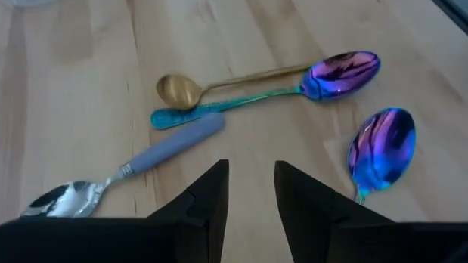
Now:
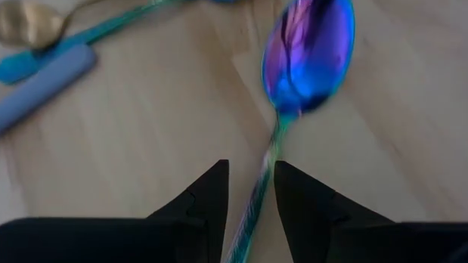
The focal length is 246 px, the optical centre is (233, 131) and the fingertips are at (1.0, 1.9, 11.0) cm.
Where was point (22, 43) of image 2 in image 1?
[180, 105]
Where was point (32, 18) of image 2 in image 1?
[188, 89]
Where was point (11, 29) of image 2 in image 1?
[176, 95]
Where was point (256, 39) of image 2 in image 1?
[340, 132]
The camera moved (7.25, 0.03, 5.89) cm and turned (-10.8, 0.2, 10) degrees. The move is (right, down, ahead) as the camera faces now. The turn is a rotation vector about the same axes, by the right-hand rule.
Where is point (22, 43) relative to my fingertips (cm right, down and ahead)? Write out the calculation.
Same point in image 1: (180, 105)
Lens distortion: small
Without the rotation = (180, 105) rotated by (10.8, -0.2, -10) degrees = (169, 67)
Shift in x = 169 − 22 = 147 px
Pixels from centre = 169 − 233 = -64 px
Depth = (focal length × move right − pixels from centre × move ahead) ÷ shift = (246 × 7.25 − (-64) × 5.89) ÷ 147 = (1783.5 − (-376.96)) ÷ 147 = 2160.46 ÷ 147 = 14.7 cm
Right of the camera ≈ -12.8 cm
Down from the camera ≈ -5.4 cm
From the fingertips = (right, down, depth) − fingertips = (-12.8, -5.4, 14.7) − (1.0, 1.9, 11.0) = (-13.8, -7.3, 3.7) cm
Between the fingers? no
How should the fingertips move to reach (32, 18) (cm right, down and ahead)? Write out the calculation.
Same point in image 1: (188, 89)
Lens distortion: small
Without the rotation = (188, 89) rotated by (10.8, -0.2, -10) degrees = (174, 48)
Shift in x = 174 − 32 = 142 px
Pixels from centre = 174 − 233 = -59 px
Depth = (focal length × move right − pixels from centre × move ahead) ÷ shift = (246 × 7.25 − (-59) × 5.89) ÷ 142 = (1783.5 − (-347.51)) ÷ 142 = 2131.01 ÷ 142 = 15.0 cm
Right of the camera ≈ -12.4 cm
Down from the camera ≈ -7.0 cm
From the fingertips = (right, down, depth) − fingertips = (-12.4, -7.0, 15.0) − (1.0, 1.9, 11.0) = (-13.4, -8.9, 4.0) cm
Between the fingers? no
